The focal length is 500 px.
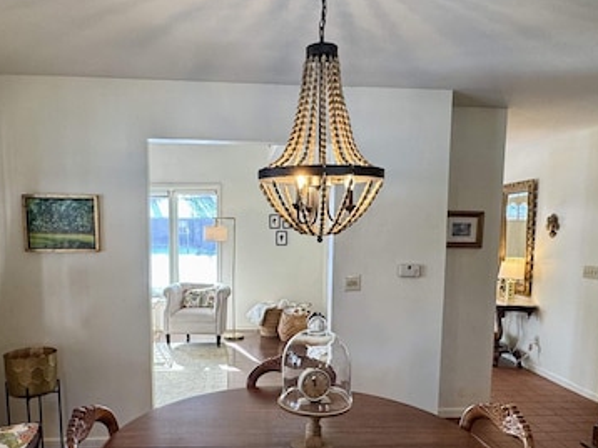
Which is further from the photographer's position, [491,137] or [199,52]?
[491,137]

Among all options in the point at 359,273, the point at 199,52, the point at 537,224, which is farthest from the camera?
the point at 537,224

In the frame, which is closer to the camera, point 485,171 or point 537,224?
point 485,171

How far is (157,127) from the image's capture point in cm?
328

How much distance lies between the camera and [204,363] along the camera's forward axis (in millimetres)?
5392

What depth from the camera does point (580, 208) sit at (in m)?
4.84

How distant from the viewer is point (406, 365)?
3.53 metres

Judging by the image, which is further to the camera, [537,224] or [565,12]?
[537,224]

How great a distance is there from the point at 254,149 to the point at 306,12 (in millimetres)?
5401

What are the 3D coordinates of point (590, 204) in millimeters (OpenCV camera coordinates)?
(2608, -141, 4711)

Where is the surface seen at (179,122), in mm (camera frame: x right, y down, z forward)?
(-781, -636, 3306)

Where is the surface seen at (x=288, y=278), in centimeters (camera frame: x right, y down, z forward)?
(-18, 86, 766)

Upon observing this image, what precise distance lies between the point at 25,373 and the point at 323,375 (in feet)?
6.95

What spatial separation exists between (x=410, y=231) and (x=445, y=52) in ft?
3.96

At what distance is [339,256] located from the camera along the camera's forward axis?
345cm

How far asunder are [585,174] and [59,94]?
4.45 metres

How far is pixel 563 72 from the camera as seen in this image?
3.15 metres

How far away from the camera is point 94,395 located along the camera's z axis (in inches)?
126

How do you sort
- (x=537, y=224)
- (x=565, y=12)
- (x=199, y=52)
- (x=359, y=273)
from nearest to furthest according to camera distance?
(x=565, y=12) < (x=199, y=52) < (x=359, y=273) < (x=537, y=224)

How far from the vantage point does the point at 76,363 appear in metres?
3.17

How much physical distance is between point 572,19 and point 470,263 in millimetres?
2015

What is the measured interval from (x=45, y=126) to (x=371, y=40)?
80.3 inches

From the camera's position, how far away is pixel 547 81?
10.8ft
